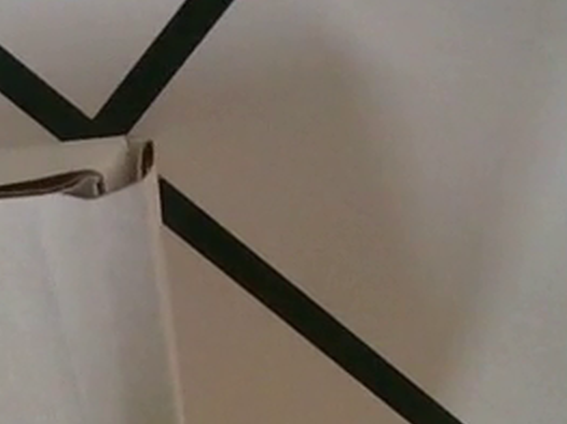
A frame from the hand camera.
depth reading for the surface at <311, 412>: 4.0 inches.
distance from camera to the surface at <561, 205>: 3.9 inches.
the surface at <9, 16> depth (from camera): 3.5 inches.
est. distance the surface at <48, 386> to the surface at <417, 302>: 1.7 inches.
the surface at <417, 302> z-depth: 4.0 inches.
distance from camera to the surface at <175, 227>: 3.8 inches.
